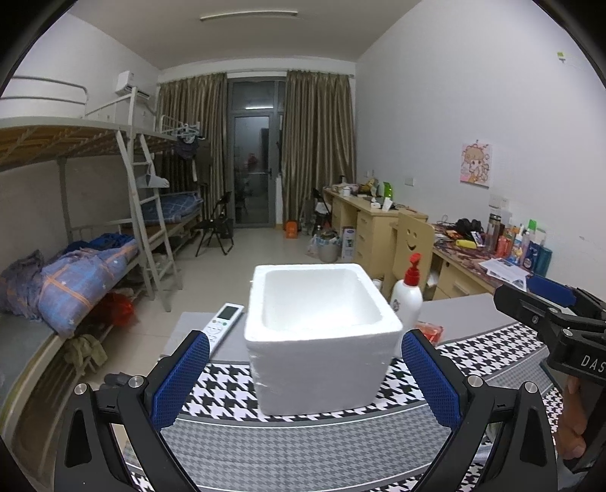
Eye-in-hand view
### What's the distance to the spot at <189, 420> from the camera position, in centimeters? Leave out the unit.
25.6

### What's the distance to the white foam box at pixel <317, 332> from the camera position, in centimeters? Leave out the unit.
23.3

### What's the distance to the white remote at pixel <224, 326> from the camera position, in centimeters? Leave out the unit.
44.5

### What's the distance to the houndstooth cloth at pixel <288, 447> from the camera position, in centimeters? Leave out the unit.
23.9

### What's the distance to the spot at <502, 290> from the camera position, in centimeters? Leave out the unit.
11.2

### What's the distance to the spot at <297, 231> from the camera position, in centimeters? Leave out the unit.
366.3

